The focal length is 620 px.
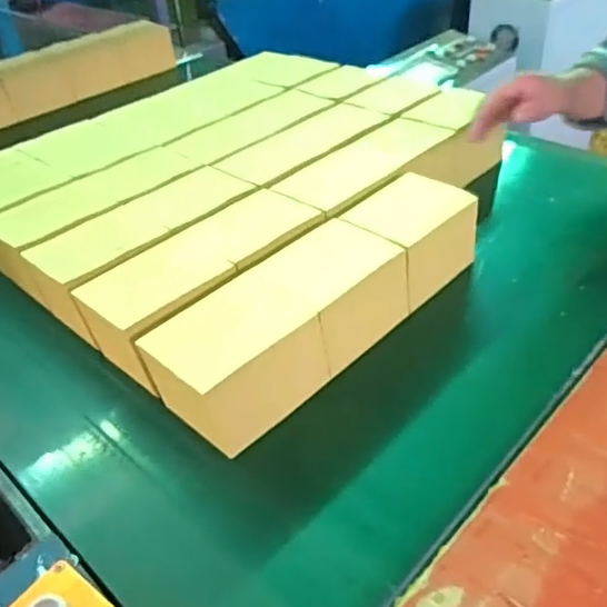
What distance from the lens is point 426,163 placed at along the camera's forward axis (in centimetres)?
97.8

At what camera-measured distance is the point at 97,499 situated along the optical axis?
24.74 inches

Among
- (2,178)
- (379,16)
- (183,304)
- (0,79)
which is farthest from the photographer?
(379,16)

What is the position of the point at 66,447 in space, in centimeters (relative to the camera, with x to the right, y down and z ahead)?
(-26.0, 15.8, 67.8)

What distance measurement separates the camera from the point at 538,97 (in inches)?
32.58

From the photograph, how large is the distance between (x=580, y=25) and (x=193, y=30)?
1319 mm

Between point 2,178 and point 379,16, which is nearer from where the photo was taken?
point 2,178

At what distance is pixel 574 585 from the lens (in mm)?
539

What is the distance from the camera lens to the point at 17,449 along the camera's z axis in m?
0.690

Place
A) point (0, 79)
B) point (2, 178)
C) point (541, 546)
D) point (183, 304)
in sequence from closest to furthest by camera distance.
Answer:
point (541, 546) < point (183, 304) < point (2, 178) < point (0, 79)

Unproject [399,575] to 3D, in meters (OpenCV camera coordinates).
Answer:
(0.087, 0.245, 0.557)

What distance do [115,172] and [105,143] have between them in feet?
0.572

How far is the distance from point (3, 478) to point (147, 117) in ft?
2.474

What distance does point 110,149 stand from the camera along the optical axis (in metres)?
1.100

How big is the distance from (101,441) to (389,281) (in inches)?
15.10

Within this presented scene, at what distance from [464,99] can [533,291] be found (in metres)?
0.383

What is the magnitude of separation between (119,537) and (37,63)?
1224mm

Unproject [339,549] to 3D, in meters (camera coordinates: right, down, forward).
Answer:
(0.034, 0.228, 0.574)

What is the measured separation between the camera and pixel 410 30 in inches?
100.21

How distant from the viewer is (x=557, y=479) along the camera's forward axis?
622 millimetres

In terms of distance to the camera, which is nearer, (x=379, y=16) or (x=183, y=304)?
(x=183, y=304)

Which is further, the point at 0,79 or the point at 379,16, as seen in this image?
the point at 379,16

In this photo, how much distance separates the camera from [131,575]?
562 mm
